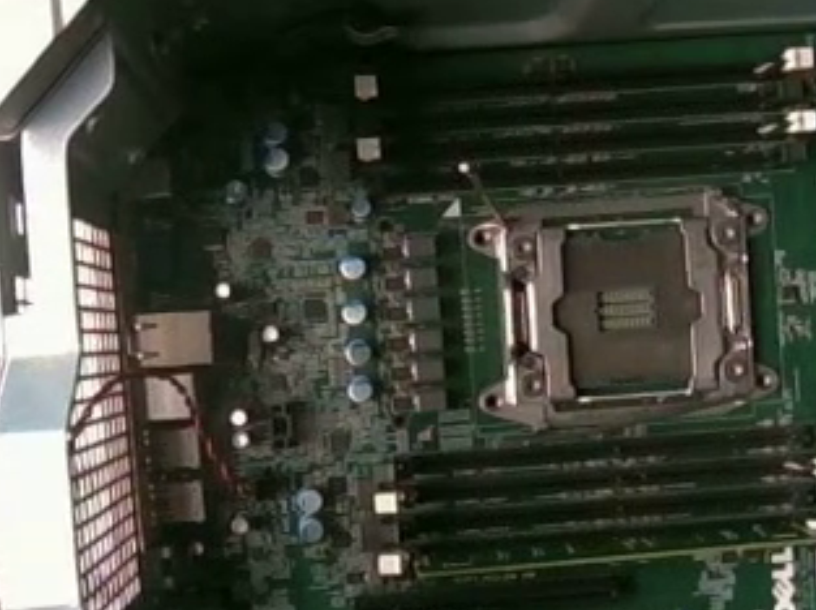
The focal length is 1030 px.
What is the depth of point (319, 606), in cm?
35.3
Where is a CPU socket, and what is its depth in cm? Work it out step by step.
Pixel: (624, 295)
Opposite edges: (503, 319), (750, 300)
Span in the image = sqrt((750 - 503)**2 + (319 - 300)**2) = 248 px
Real span ~ 8.4 cm
Depth = focal length * real span / span in the image = 1030 * 8.4 / 248 = 34.9 cm
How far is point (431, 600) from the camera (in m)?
0.350
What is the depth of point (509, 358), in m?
0.348
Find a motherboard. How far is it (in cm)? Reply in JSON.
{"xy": [613, 387], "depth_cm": 34.9}
